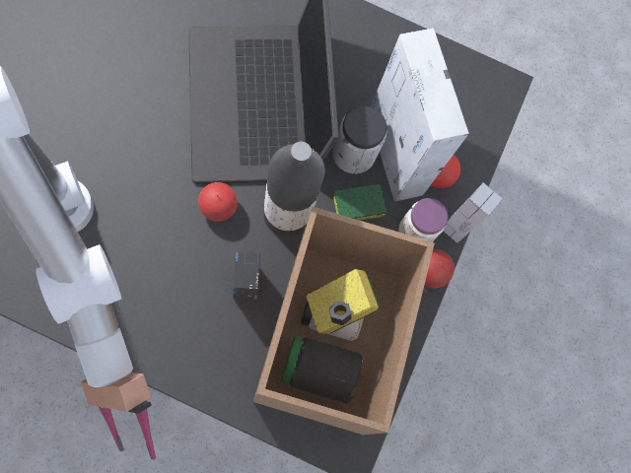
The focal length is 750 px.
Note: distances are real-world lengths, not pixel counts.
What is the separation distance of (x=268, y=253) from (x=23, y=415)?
0.93 metres

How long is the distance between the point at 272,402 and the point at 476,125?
2.267ft

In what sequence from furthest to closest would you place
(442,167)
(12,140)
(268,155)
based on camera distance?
1. (268,155)
2. (442,167)
3. (12,140)

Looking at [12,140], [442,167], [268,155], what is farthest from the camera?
[268,155]

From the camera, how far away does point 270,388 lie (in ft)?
4.28

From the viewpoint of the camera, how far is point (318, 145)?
131.7cm

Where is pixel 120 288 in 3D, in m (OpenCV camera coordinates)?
(-0.347, 0.092, 1.327)

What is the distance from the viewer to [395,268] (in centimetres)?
133.6

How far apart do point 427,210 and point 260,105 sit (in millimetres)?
384

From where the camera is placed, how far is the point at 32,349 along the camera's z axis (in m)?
1.93

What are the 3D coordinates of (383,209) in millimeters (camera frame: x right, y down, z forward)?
(125, -50, 1393)

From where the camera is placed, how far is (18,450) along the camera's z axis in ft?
6.10

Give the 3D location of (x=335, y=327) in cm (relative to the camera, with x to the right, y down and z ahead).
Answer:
(3.3, 15.1, 123.7)

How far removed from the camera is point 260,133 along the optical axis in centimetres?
142.1

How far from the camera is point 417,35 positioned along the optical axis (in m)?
1.19

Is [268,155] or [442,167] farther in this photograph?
[268,155]

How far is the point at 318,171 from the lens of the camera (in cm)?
115.6

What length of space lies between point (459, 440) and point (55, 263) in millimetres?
1384

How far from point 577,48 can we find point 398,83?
1.33m

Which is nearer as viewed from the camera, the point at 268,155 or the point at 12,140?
the point at 12,140

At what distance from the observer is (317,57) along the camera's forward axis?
1.33 m

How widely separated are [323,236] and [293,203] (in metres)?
0.10
